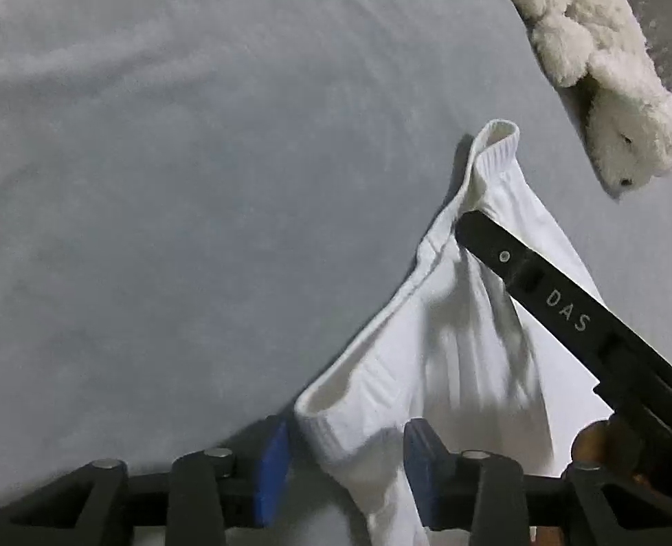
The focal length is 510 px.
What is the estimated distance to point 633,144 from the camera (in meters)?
0.441

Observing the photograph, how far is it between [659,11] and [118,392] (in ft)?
8.312

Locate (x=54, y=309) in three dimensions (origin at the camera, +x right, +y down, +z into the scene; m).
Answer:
(-0.075, 0.009, 0.122)

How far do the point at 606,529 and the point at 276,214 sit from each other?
145 mm

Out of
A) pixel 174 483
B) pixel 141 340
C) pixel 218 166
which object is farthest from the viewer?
pixel 218 166

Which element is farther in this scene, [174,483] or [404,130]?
[404,130]

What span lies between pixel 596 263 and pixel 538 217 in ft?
0.403

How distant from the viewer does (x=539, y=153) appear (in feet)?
1.189

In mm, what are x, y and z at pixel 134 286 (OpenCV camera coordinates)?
(-58, 3, 140)

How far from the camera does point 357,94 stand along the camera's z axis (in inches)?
8.90

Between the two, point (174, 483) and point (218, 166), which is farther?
point (218, 166)

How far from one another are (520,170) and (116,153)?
0.269m

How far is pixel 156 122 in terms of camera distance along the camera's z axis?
15.5 cm

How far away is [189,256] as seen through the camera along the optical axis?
153 millimetres

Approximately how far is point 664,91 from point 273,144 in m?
0.445

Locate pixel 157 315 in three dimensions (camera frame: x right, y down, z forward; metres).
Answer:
(-0.052, 0.012, 0.142)

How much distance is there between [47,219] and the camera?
126mm

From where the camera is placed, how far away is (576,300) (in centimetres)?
15.9

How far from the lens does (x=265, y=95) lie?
188mm

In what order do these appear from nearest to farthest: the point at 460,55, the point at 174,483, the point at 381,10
the point at 174,483, the point at 381,10, the point at 460,55

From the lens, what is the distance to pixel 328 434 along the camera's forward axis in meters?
0.154

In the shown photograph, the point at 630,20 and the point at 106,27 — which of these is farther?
the point at 630,20

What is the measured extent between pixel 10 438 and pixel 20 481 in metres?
0.011
